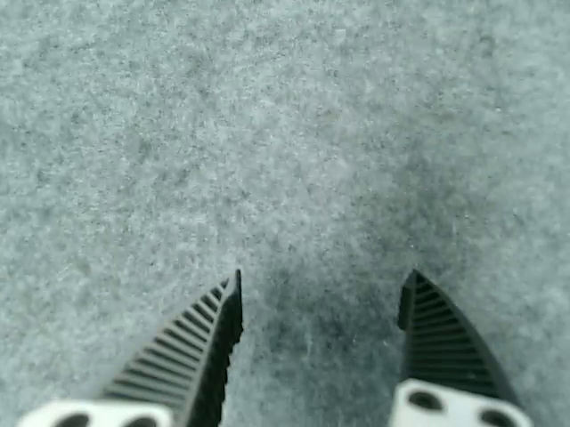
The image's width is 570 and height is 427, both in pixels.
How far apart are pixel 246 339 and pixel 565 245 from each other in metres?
0.128

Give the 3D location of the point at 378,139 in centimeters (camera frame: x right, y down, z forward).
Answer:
(4.1, -3.2, 17.2)

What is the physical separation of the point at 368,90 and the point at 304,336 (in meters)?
0.109

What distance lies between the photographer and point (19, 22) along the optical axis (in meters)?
0.194

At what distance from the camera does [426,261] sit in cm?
15.6

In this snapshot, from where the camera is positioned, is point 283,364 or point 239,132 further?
point 239,132

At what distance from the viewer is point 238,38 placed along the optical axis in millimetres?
188

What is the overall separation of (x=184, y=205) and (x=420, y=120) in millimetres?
107

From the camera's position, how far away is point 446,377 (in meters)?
0.082

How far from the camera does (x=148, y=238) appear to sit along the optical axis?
16.1 cm

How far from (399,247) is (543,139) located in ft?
0.260

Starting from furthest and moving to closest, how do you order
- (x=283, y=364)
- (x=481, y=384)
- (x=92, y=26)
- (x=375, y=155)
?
(x=92, y=26)
(x=375, y=155)
(x=283, y=364)
(x=481, y=384)

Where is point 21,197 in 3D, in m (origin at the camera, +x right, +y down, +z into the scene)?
(-0.109, -0.007, 0.167)

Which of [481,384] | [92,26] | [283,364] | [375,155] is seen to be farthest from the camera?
[92,26]

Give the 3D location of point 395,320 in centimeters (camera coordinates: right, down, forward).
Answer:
(4.2, 4.0, 14.9)

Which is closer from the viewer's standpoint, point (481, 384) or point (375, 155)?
point (481, 384)

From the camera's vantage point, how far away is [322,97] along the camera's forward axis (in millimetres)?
178

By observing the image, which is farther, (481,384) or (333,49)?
(333,49)

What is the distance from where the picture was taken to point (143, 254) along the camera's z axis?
0.522ft

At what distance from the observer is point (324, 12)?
19.1 centimetres

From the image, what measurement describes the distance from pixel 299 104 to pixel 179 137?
0.178ft

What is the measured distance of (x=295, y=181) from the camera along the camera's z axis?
6.55 inches
